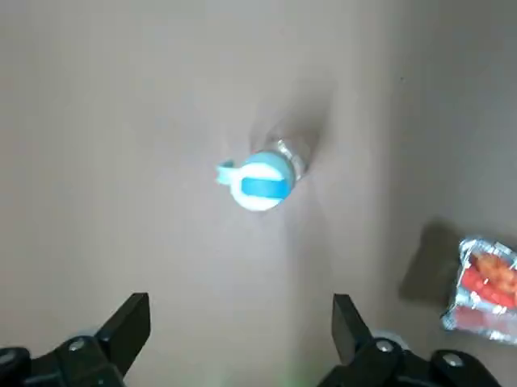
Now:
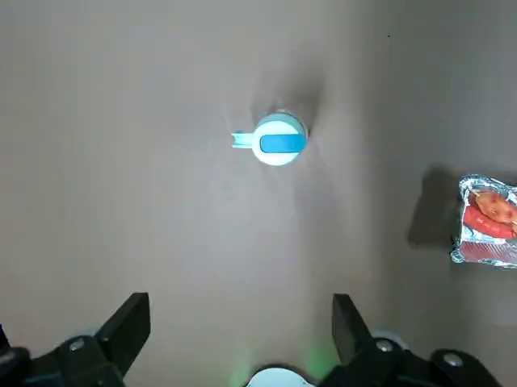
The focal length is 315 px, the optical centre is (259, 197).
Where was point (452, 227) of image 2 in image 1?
[449, 288]
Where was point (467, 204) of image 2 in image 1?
[466, 266]
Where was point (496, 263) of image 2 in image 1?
[492, 334]
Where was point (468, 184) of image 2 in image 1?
[470, 246]
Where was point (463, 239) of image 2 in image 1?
[458, 303]
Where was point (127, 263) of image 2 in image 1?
[107, 274]
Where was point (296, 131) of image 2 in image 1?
[282, 177]
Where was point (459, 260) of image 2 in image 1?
[451, 324]
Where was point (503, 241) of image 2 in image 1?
[502, 310]
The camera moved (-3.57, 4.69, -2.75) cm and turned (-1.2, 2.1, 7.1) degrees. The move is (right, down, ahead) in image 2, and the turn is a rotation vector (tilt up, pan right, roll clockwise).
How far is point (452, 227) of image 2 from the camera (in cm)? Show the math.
Match in image 1: (449, 288)
Lens distortion: small
Without the rotation = (449, 288) rotated by (1.2, -2.1, -7.1) degrees = (442, 256)
Disparity in y = 256 - 227 = 29 px
Pixels from centre = 256 - 197 = 59 px
Depth = (focal length × move down - pixels from centre × move ahead) / disparity = (315 × 4.69 - 59 × (-2.75)) / 29 = (1477.35 - (-162.25)) / 29 = 1639.6 / 29 = 56.5 cm
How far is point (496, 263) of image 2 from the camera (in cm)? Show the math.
Match in image 1: (492, 334)
Lens distortion: small
Without the rotation = (492, 334) rotated by (1.2, -2.1, -7.1) degrees = (487, 295)
Disparity in y = 295 - 263 = 32 px
Pixels from centre = 295 - 197 = 98 px
Depth = (focal length × move down - pixels from centre × move ahead) / disparity = (315 × 4.69 - 98 × (-2.75)) / 32 = (1477.35 - (-269.5)) / 32 = 1746.85 / 32 = 54.6 cm
